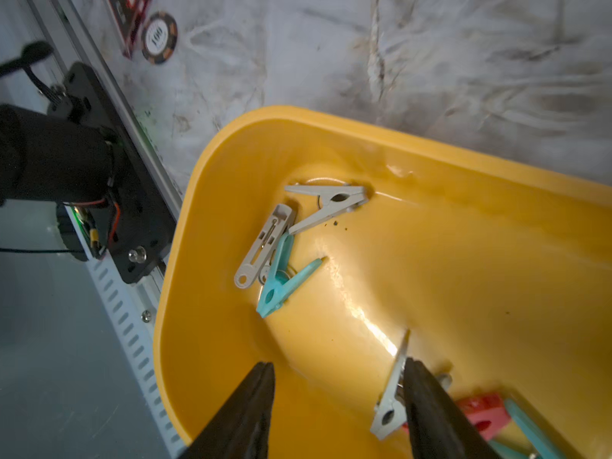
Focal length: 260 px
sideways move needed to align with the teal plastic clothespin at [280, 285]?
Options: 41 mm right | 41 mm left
41 mm left
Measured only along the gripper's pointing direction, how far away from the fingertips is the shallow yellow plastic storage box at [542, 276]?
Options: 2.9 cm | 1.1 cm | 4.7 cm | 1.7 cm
4.7 cm
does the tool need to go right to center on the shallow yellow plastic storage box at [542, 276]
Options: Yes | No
Yes
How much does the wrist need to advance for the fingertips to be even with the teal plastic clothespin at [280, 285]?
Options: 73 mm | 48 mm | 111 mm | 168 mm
73 mm
